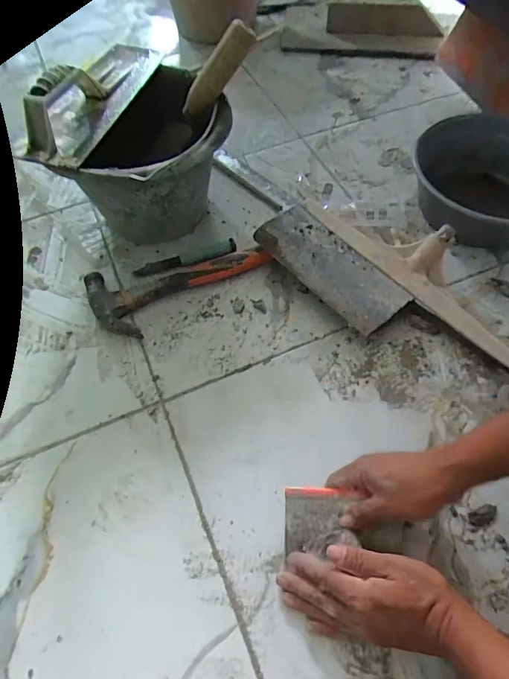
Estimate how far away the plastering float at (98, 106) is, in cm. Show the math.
Opposite edges: (121, 45), (30, 160)
True size ~ 20.2 cm
Size in the image = sqrt((121 - 30)**2 + (160 - 45)**2) = 147 px
Focal length ~ 420 px
Distance from the camera = focal length * true size / size in the image = 420 * 20.2 / 147 = 57.7 cm
